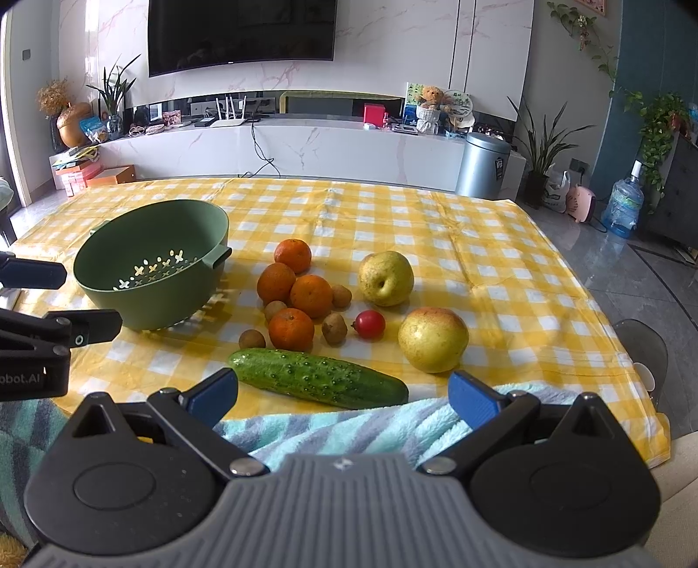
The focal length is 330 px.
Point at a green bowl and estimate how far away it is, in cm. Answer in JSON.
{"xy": [151, 265], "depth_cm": 40.4}
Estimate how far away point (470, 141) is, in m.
1.46
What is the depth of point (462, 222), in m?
0.57
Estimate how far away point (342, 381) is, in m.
0.25
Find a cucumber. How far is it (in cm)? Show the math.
Pixel: (301, 375)
Edges: (313, 400), (322, 357)
Size in pixels = sqrt((322 - 313)^2 + (400 - 357)^2) = 44 px
Physical size: about 3.7 cm
Distance = focal length * physical size / size in pixels = 330 * 3.7 / 44 = 27.8 cm
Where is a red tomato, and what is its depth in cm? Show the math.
Pixel: (369, 324)
Edges: (359, 335), (380, 313)
Size in pixels = sqrt((380 - 359)^2 + (335 - 313)^2) = 30 px
Physical size: about 3.1 cm
Distance = focal length * physical size / size in pixels = 330 * 3.1 / 30 = 34.1 cm
